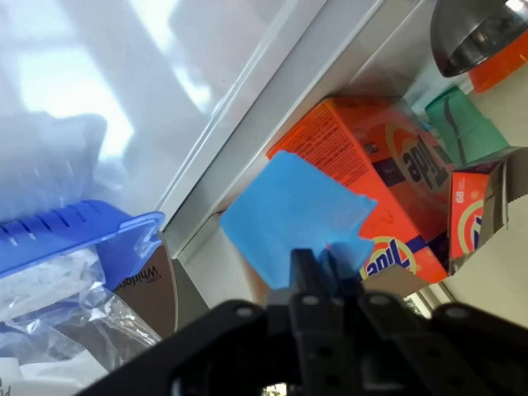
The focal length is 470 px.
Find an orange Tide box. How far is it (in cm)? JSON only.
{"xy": [361, 137], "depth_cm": 48.2}
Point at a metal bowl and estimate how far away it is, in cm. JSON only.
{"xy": [460, 35], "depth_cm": 38.1}
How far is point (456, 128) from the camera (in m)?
0.84
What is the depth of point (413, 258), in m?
0.46
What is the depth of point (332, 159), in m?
0.49
